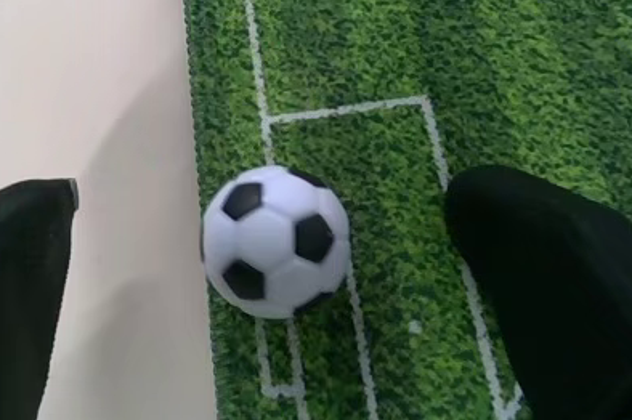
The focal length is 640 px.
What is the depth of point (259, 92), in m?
0.124
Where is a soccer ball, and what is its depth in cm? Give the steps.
Location: (275, 242)
Endpoints: (275, 165), (275, 319)
Apparent span = 319 - 165 = 154 px
True span: about 2.4 cm
Depth = focal length * true span / apparent span = 640 * 2.4 / 154 = 10.0 cm
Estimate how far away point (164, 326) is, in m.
0.111
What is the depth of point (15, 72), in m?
0.134
